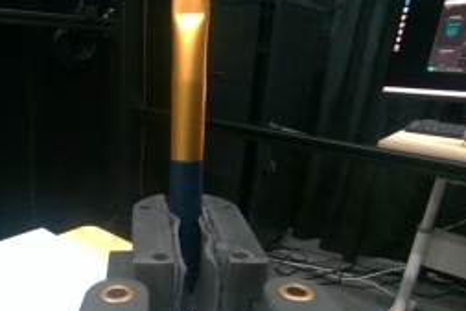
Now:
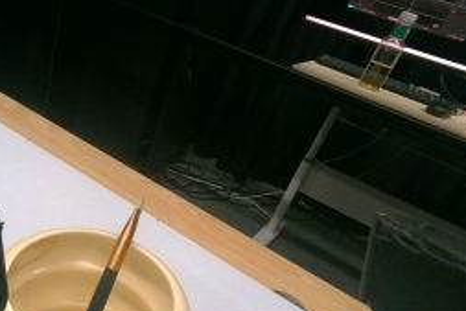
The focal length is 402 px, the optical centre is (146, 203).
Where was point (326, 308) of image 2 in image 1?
out of view
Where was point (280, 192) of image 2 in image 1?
[401, 267]
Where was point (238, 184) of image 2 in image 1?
[349, 264]
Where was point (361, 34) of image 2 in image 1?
[452, 92]
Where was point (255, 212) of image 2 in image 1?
[375, 293]
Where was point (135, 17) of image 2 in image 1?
[210, 127]
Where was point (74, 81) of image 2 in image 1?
[163, 189]
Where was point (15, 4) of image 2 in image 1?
[105, 135]
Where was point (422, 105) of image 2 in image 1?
out of view
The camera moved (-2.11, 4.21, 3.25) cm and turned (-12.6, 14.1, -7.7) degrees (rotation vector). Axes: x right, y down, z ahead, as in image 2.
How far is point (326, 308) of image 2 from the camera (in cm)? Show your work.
Same point in image 1: out of view, so can't triangulate
Depth by eye: about 41.3 cm
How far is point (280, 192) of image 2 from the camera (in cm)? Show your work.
Same point in image 1: (401, 267)
Lens distortion: small
Corrected for the turn = (401, 267) rotated by (12.6, -14.1, 7.7) degrees = (272, 199)
Shift in x = 272 - 280 = -8 px, too small to triangulate
Depth by eye: about 210.9 cm
